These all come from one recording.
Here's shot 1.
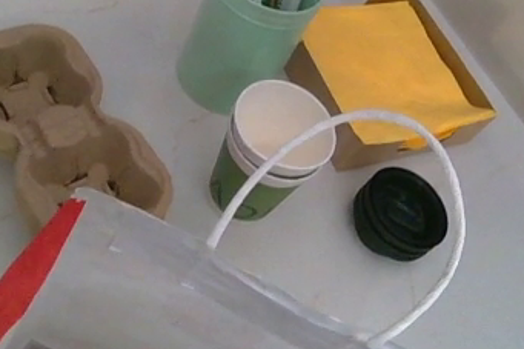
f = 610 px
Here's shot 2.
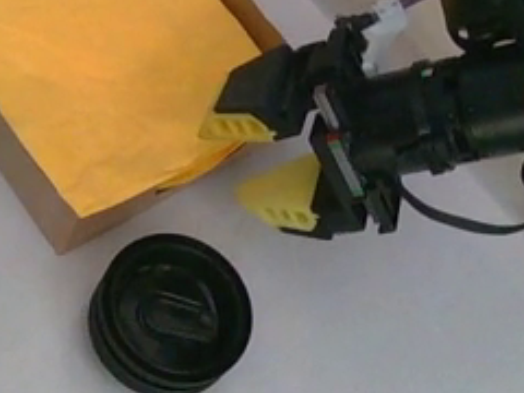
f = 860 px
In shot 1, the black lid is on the right.
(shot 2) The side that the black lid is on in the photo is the left.
